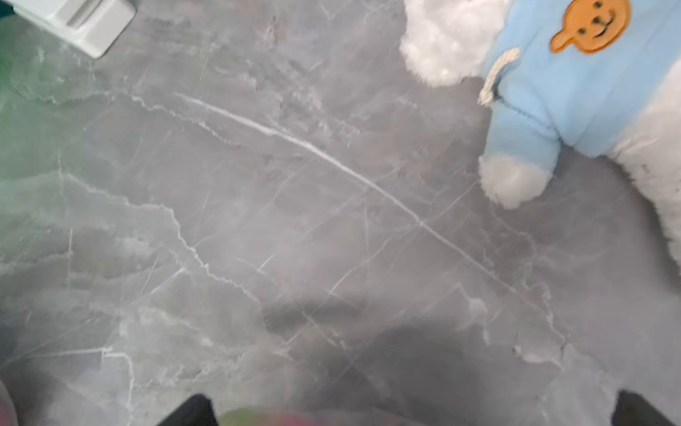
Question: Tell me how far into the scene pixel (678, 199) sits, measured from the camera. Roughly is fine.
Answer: 177 mm

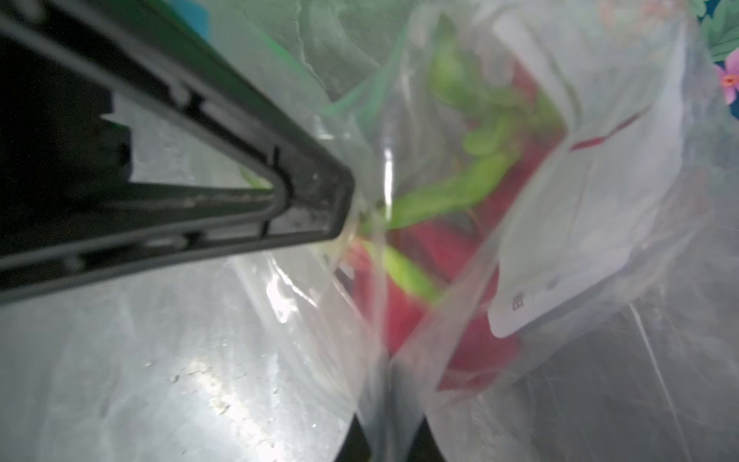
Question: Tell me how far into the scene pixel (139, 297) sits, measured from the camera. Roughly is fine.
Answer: 193 mm

